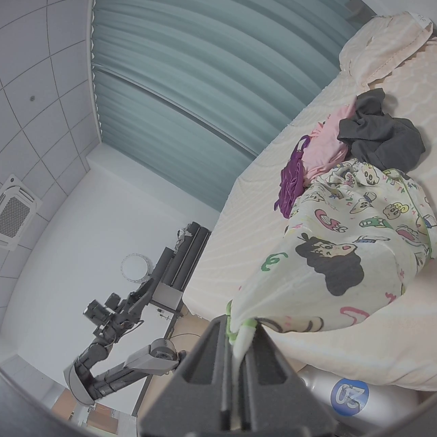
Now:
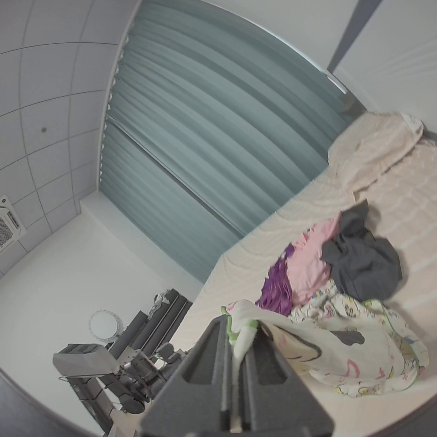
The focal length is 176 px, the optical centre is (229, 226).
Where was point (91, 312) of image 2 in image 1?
[121, 258]
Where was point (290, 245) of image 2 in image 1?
[306, 136]
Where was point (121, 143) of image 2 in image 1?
[114, 87]
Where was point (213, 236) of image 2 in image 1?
[226, 163]
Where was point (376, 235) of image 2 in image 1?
[394, 117]
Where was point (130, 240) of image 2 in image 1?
[144, 183]
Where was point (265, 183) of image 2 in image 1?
[274, 97]
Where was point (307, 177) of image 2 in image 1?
[319, 87]
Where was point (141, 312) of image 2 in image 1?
[167, 249]
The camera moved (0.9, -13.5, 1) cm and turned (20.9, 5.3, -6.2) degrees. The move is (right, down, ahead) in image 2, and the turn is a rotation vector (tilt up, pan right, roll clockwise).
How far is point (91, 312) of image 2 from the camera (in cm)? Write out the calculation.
Same point in image 1: (121, 258)
Lens distortion: too large to triangulate
Depth ≈ 223.3 cm
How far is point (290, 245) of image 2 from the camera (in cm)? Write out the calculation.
Same point in image 1: (306, 136)
Lens distortion: too large to triangulate
Depth ≈ 60.9 cm
